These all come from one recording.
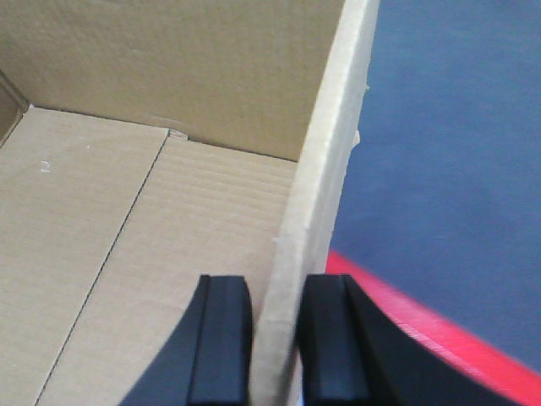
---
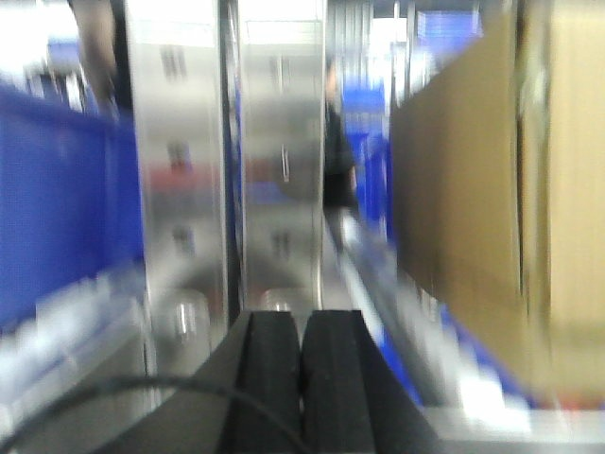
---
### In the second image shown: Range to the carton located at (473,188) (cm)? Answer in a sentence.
The distance from the camera to the carton located at (473,188) is 30.5 cm.

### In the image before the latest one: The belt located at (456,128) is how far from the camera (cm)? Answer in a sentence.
The belt located at (456,128) appears at a camera distance of 57.2 cm.

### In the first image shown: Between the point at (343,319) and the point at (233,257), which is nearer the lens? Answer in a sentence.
Between the point at (233,257) and the point at (343,319), the one closer to the camera is the point at (343,319).

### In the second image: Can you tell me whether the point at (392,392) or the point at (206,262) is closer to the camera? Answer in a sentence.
Of the point at (392,392) and the point at (206,262), the camera is closer to the point at (392,392).

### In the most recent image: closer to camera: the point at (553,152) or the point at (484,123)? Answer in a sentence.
The nearer to the camera, of the point at (553,152) and the point at (484,123), is the point at (553,152).

